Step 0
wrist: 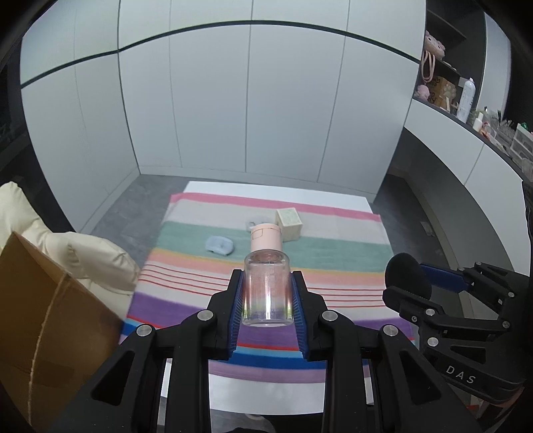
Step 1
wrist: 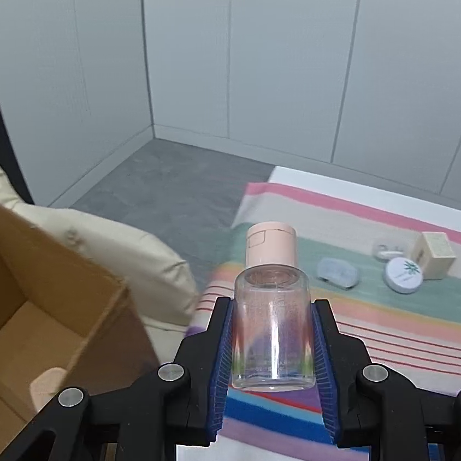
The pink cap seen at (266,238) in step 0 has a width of 1.8 cm.
